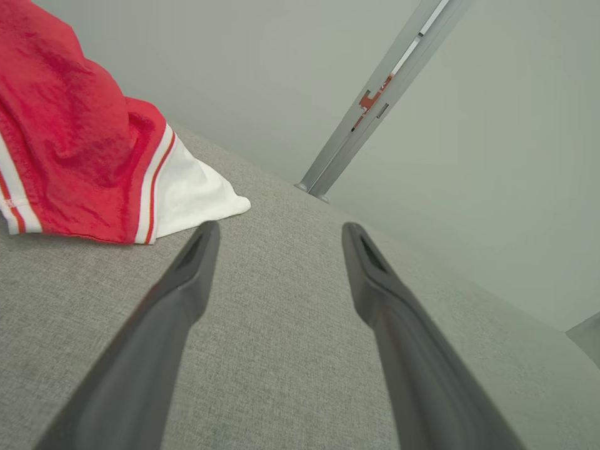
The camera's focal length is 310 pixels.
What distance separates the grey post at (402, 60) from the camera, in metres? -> Roughly 0.616 metres.
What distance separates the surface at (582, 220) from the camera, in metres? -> Roughly 0.802 metres.
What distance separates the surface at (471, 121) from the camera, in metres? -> Roughly 0.675 metres.
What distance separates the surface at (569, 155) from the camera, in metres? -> Roughly 0.709 metres.
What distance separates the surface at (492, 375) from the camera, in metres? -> Roughly 0.351 metres.
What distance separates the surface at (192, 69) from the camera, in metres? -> Roughly 0.617 metres.
